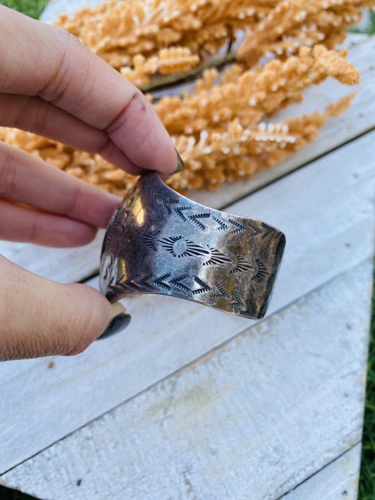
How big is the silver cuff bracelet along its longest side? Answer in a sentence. Lengthwise, the silver cuff bracelet comes in at around 0.056 m.
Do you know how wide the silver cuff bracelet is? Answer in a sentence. The real-world width of the silver cuff bracelet is close to 0.031 m.
